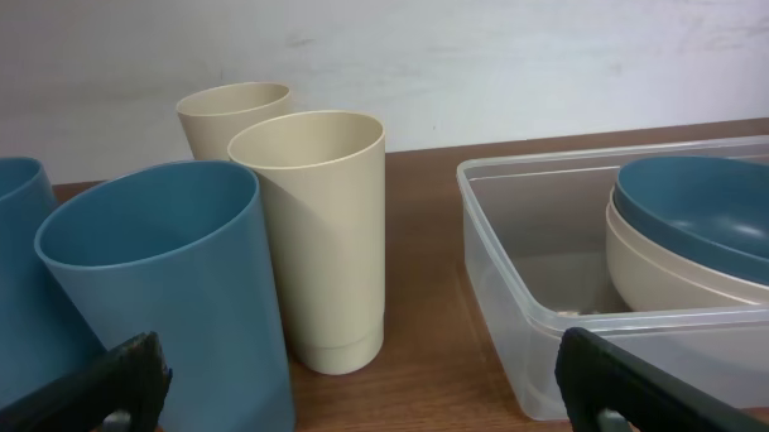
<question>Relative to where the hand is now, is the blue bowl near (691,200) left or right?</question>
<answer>right</answer>
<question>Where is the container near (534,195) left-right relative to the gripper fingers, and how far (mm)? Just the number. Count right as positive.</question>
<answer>147</answer>
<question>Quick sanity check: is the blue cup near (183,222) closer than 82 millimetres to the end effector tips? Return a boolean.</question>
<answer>False</answer>
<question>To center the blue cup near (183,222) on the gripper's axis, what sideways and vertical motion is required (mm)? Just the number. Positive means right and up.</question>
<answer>[-109, -43]</answer>
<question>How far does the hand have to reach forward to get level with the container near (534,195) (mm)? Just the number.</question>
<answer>257</answer>
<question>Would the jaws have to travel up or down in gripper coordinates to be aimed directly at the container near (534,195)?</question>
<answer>down</answer>
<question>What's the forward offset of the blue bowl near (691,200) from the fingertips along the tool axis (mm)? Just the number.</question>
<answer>245</answer>
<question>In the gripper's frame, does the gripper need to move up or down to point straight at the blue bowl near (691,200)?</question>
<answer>down</answer>
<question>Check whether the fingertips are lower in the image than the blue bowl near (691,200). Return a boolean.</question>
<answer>True</answer>
